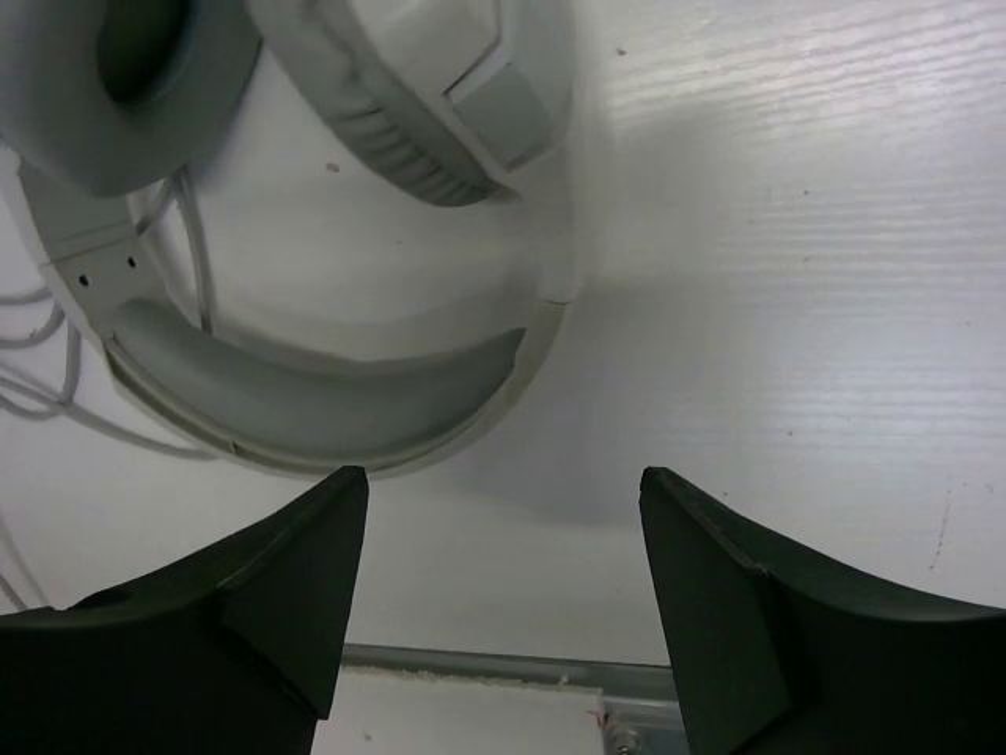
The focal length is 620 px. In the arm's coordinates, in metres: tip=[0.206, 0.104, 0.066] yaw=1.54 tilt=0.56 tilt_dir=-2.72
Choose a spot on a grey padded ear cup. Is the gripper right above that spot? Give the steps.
Grey padded ear cup: at (316, 38)
Spot straight below the gripper: (565, 366)
Error right in the picture ≈ -0.033 m
Error up in the picture ≈ 0.093 m
Picture right, in the arm's axes = (cos(yaw), sin(yaw)) = (cos(1.54), sin(1.54)) = (0.031, 1.000)
Picture up, in the arm's axes = (-sin(yaw), cos(yaw)) = (-1.000, 0.031)
Move = error right × picture right + error up × picture up = -0.033 × (0.031, 1.000) + 0.093 × (-1.000, 0.031) = (-0.094, -0.030) m
New position = tip + move = (0.206, 0.104) + (-0.094, -0.030) = (0.112, 0.074) m
Distance to move = √((-0.094)² + (-0.030)²) = 0.099 m
Lined up (within 0.02 m)? 0.099 ≥ 0.02, so no
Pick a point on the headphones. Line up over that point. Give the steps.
Headphones: at (448, 95)
Spot straight below the gripper: (565, 366)
Error right in the picture ≈ -0.012 m
Error up in the picture ≈ 0.084 m
Picture right, in the arm's axes = (cos(yaw), sin(yaw)) = (cos(1.54), sin(1.54)) = (0.031, 1.000)
Picture up, in the arm's axes = (-sin(yaw), cos(yaw)) = (-1.000, 0.031)
Move = error right × picture right + error up × picture up = -0.012 × (0.031, 1.000) + 0.084 × (-1.000, 0.031) = (-0.084, -0.009) m
New position = tip + move = (0.206, 0.104) + (-0.084, -0.009) = (0.122, 0.095) m
Distance to move = √((-0.084)² + (-0.009)²) = 0.084 m
Lined up to begin with (within 0.02 m)? 0.084 ≥ 0.02, so no
